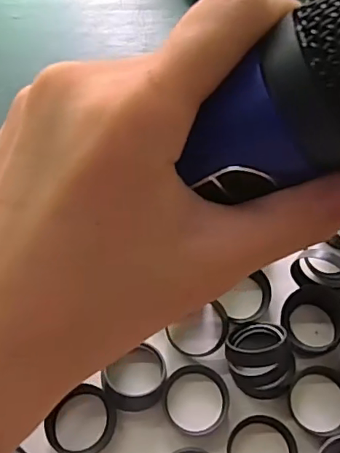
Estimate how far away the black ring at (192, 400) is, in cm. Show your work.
Opposite edges: (196, 364), (196, 437)
Physical span ≈ 4.8 cm
Apparent span = 437 - 364 = 73 px
Focal length ≈ 520 px
Distance = focal length × physical span / apparent span = 520 × 4.8 / 73 = 34.2 cm
